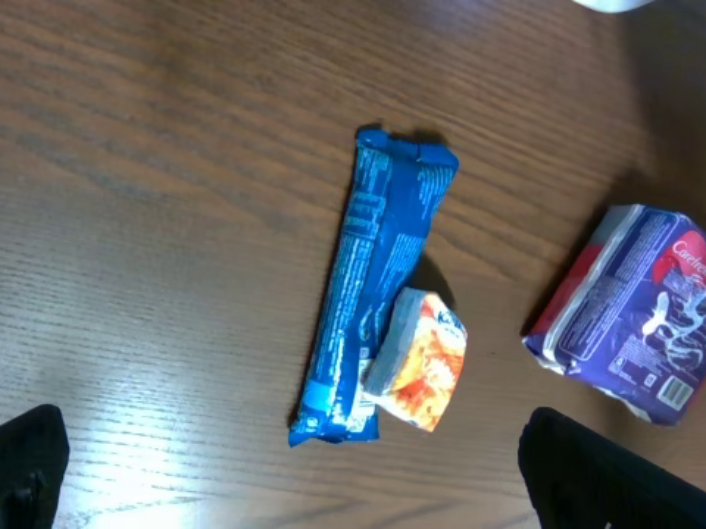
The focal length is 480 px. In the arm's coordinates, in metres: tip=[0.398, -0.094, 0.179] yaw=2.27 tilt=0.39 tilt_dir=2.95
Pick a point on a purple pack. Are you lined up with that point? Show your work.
Purple pack: pixel (644, 315)
Going straight down, the gripper lands at: (186, 257)
Offset right in the image: about 0.290 m
Offset up in the image: about -0.042 m
Image right, in the arm's axes = (cos(yaw), sin(yaw)) = (cos(2.27), sin(2.27)) = (-0.644, 0.765)
Image up, in the arm's axes = (-sin(yaw), cos(yaw)) = (-0.765, -0.644)
Move = offset right * image right + offset up * image up = 0.290 * (-0.644, 0.765) + (-0.042) * (-0.765, -0.644) = (-0.155, 0.249) m
Goal = tip + move = (0.398, -0.094) + (-0.155, 0.249) = (0.243, 0.155) m
Distance to move = sqrt((-0.155)^2 + 0.249^2) = 0.293 m
Lined up (within 0.02 m)? 0.293 >= 0.02, so no
